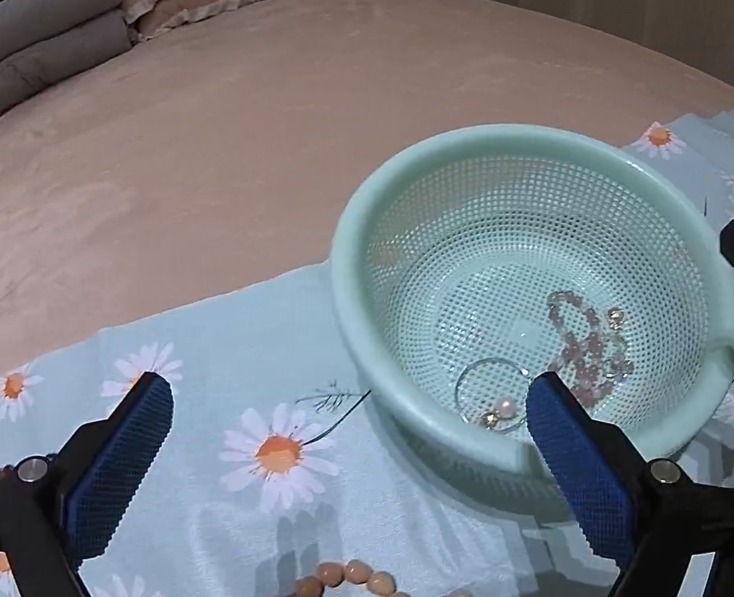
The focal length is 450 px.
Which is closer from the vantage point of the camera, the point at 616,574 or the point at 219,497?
the point at 616,574

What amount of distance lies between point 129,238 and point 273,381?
21.1 centimetres

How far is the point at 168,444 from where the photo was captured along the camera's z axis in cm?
22.5

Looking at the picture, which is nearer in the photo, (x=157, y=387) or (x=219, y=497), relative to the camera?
(x=157, y=387)

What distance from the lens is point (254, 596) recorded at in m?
0.172

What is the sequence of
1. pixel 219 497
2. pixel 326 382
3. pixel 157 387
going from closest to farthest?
pixel 157 387 → pixel 219 497 → pixel 326 382

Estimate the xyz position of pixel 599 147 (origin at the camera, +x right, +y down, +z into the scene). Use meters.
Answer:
(0.146, -0.089, 0.240)

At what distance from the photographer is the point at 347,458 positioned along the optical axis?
0.221 metres

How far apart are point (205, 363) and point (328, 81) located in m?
0.418

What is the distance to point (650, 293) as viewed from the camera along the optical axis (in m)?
0.241

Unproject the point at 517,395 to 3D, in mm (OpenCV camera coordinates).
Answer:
(82, 54, 234)

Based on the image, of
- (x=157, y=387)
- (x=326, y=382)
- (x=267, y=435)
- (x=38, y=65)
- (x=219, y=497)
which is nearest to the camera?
(x=157, y=387)

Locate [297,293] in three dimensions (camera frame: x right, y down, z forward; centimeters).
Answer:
(-4.6, -0.3, 29.6)

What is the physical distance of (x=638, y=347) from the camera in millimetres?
239

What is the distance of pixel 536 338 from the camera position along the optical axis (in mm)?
253

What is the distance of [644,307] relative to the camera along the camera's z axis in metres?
0.245

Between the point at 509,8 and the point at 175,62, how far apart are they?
693 mm

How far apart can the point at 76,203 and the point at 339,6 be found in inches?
28.74

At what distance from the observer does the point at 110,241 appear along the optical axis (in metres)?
0.357

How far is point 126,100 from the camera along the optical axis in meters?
0.624

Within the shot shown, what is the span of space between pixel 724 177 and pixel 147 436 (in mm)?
456

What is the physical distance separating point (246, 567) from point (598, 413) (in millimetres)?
198

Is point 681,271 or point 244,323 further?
point 244,323
